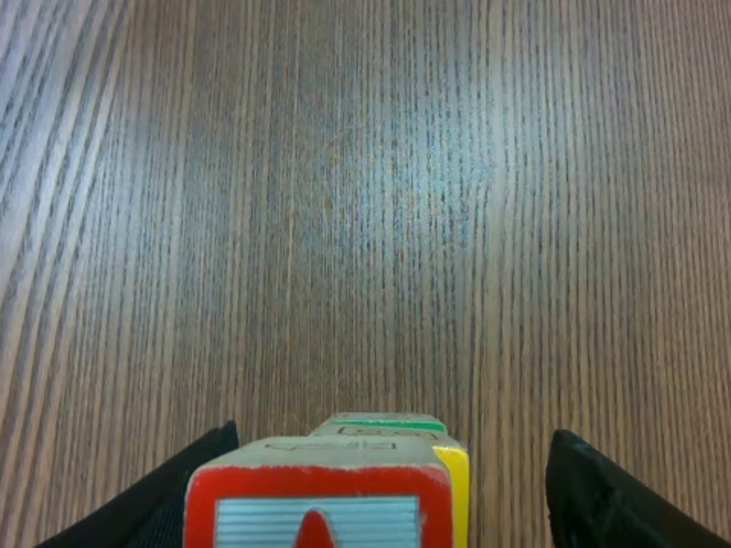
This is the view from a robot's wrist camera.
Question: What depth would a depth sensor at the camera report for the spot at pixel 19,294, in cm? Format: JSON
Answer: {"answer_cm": 15.5}

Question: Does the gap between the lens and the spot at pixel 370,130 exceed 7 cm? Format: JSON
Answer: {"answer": true}

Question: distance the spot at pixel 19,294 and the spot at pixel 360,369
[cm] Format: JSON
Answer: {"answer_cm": 10.6}

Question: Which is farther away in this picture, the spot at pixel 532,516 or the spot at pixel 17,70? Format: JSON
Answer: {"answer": "spot at pixel 17,70"}

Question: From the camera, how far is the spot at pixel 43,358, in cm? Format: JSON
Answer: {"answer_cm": 15.1}

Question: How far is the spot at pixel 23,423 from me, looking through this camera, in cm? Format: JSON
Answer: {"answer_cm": 14.7}

